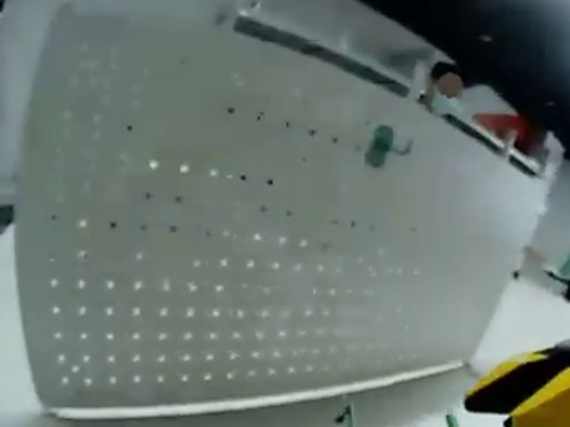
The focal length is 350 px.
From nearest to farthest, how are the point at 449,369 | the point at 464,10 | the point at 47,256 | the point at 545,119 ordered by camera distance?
the point at 47,256, the point at 449,369, the point at 464,10, the point at 545,119

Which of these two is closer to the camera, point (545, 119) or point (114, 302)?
point (114, 302)

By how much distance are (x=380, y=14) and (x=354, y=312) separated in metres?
3.365

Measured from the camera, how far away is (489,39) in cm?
264.1

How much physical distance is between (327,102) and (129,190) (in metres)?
0.184

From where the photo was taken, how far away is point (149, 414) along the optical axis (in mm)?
317

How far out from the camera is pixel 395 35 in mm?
3065

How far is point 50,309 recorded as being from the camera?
0.833 feet

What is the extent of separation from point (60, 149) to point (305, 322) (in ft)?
0.983

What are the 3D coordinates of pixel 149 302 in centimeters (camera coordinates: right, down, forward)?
(-12.4, 7.3, 29.4)

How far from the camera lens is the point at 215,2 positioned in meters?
2.430

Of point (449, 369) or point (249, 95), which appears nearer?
point (249, 95)

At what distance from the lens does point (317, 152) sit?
0.323 m

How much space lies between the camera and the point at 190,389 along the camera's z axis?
1.098 feet

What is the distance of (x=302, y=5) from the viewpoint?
2681 mm

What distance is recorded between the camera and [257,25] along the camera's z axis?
213.0 cm

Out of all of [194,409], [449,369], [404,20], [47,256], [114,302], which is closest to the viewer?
[47,256]

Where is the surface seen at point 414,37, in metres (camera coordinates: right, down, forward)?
(1.199, -1.868, 3.146)

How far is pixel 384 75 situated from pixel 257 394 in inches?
106.60

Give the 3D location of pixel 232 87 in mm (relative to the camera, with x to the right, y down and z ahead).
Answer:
(-45, -103, 275)

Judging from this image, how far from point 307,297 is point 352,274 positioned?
0.190 ft

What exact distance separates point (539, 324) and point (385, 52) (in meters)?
2.889
